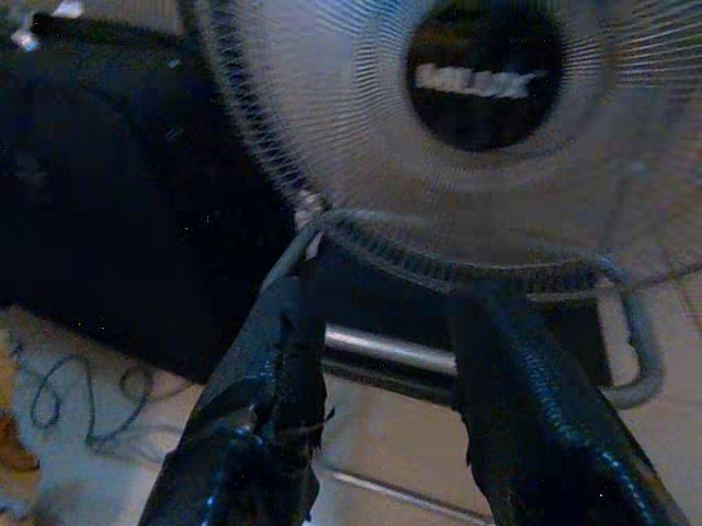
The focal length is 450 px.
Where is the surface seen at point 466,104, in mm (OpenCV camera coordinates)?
(68, -90, 261)

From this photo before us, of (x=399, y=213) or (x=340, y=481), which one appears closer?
(x=399, y=213)

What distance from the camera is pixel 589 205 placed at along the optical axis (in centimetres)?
28.6

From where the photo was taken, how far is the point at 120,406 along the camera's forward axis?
35.19 inches

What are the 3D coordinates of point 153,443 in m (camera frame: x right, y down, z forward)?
(-0.376, 0.352, 0.839)

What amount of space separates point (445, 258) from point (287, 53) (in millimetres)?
203

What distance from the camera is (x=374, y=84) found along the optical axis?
0.293m

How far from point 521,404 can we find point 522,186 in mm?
256

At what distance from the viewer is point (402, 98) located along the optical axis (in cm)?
28.6

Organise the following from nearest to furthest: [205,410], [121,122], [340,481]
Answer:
[205,410], [121,122], [340,481]

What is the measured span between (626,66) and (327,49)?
176 mm

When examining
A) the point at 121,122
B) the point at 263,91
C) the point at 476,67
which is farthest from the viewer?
the point at 121,122

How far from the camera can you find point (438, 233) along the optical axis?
0.364 m

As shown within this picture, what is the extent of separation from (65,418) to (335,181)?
2.816 feet

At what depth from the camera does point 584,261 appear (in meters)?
0.315

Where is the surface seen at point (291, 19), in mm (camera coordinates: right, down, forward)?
(-40, -159, 294)

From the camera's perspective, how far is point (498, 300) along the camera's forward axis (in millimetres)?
81

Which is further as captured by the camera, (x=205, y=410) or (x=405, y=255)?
(x=405, y=255)

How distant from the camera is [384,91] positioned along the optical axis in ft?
0.956

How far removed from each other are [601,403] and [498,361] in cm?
1.6

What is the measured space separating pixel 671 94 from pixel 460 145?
0.111 meters

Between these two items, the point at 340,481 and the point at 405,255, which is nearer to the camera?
the point at 405,255

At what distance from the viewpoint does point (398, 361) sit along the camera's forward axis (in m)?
0.431
